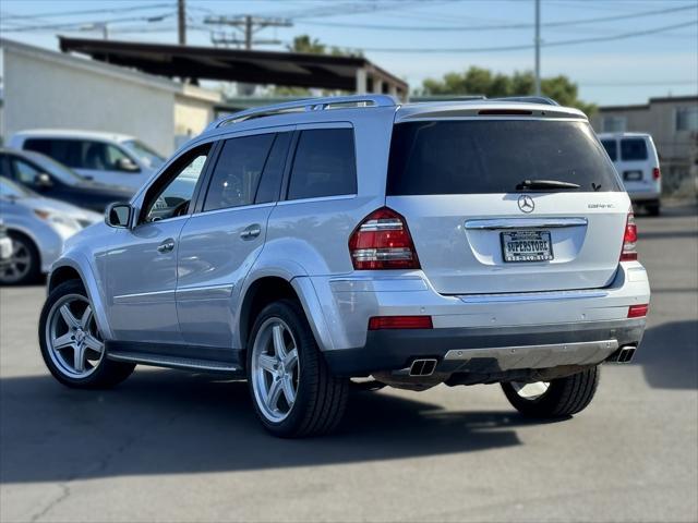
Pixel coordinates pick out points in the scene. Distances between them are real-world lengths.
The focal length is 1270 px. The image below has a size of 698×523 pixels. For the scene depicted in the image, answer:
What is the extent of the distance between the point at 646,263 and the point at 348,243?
1375 centimetres

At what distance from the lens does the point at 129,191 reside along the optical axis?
21594 millimetres

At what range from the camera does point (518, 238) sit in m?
6.93

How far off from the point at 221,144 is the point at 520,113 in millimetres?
2109

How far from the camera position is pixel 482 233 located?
22.5 ft

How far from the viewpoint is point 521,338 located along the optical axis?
6801mm

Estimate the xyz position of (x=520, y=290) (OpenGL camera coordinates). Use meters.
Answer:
(0.93, -0.16, -6.87)

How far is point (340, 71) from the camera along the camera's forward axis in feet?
122

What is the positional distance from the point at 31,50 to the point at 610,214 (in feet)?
96.9

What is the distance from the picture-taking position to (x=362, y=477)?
6699 mm

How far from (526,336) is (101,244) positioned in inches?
142

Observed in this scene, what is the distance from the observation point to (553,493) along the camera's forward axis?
6.41m

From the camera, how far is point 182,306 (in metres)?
8.24

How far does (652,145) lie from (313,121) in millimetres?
25519

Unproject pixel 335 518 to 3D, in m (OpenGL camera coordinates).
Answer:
(-0.06, -1.21, -5.98)

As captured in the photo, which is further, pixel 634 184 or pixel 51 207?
pixel 634 184

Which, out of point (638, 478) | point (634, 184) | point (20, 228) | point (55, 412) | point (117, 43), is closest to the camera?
point (638, 478)

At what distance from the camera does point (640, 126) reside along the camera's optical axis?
65.8 m

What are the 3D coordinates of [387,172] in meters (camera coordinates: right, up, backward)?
(0.21, 0.48, -6.84)

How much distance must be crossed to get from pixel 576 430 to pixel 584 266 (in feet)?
4.11

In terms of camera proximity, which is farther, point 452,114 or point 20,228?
point 20,228

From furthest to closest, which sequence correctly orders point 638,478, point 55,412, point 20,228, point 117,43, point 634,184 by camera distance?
1. point 117,43
2. point 634,184
3. point 20,228
4. point 55,412
5. point 638,478

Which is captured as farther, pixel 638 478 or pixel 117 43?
pixel 117 43
